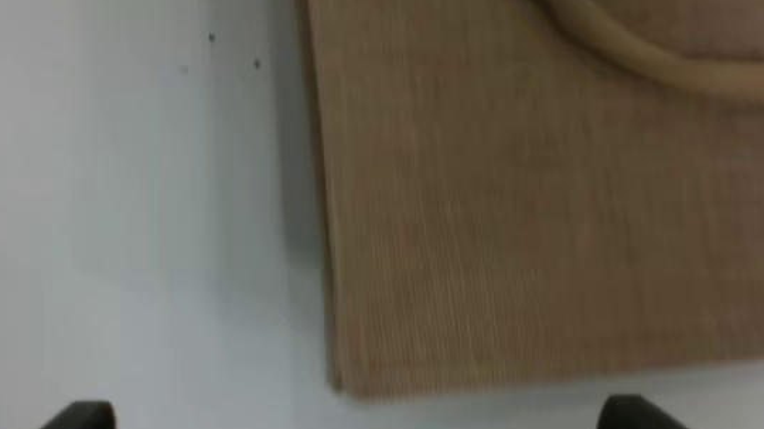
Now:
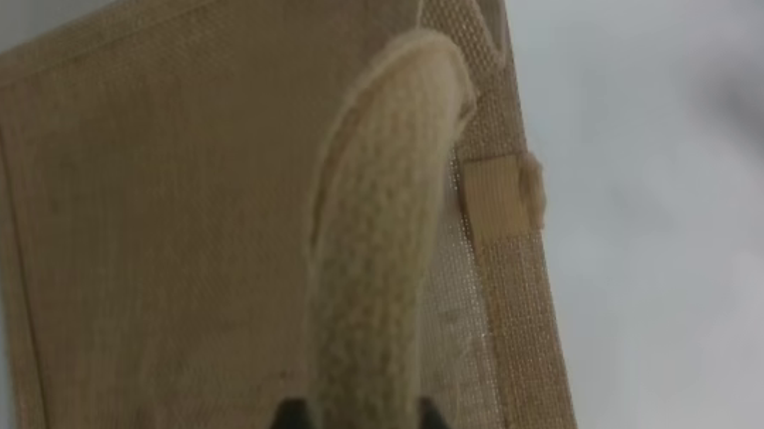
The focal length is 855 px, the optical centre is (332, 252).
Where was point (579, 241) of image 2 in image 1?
out of view
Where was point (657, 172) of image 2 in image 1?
out of view
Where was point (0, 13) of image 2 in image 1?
out of view
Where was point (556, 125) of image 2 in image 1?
out of view
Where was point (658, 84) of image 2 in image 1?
out of view
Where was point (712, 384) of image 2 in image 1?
out of view
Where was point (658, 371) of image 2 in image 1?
out of view
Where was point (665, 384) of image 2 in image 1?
out of view
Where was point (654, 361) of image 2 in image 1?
out of view
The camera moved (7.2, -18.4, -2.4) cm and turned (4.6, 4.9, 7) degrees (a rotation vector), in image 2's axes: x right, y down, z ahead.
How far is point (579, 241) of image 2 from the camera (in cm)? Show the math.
In image 1: out of view, so can't triangulate
Estimated depth ≈ 33.6 cm
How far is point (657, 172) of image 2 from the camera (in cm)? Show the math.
In image 1: out of view, so can't triangulate
Estimated depth ≈ 34.3 cm
